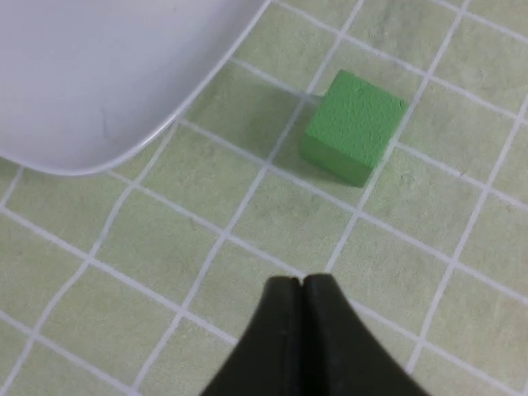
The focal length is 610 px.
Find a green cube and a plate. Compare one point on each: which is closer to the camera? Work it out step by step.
Green cube: pixel (358, 113), depth ≈ 26.5 cm
Plate: pixel (48, 51), depth ≈ 30.5 cm
Depths: 26.5 < 30.5
Closer: green cube
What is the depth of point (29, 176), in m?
0.288
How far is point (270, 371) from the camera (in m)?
0.081
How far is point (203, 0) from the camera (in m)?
0.315
